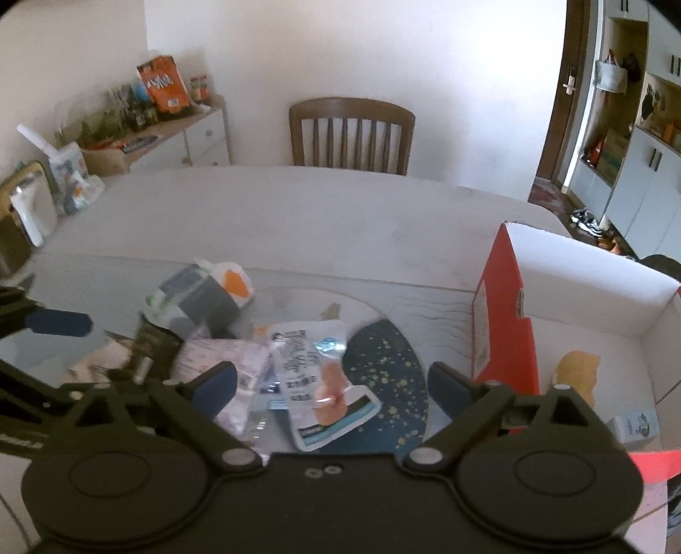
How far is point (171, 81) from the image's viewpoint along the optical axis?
0.80 m

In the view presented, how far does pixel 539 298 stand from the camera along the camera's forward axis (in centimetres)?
29.7

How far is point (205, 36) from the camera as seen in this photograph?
0.84m

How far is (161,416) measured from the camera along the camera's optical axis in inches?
2.84

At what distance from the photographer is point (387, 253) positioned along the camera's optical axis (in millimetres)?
397

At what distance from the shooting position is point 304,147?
114.2 cm

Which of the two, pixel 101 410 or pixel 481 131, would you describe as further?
pixel 481 131

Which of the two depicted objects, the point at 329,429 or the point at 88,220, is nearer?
the point at 329,429

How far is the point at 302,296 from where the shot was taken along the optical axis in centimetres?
34.3

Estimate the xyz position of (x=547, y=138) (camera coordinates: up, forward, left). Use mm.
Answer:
(1411, 2185, -1976)

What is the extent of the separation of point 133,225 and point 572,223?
8.962ft

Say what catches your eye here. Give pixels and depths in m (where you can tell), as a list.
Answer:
- open orange box (506,332): 0.208 m
- small pale box (634,426)
- orange sausage snack (327,383): 0.249 m
- blue speckled mat (391,370): 0.277 m
- wooden chair (352,108): 0.999 m

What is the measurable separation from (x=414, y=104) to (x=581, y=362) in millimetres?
1069

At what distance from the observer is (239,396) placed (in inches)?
8.57

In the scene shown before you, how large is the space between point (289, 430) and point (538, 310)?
29.1cm

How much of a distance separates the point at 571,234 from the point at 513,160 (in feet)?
4.42

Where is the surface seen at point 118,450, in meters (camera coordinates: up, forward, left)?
(-0.033, 0.049, 0.045)
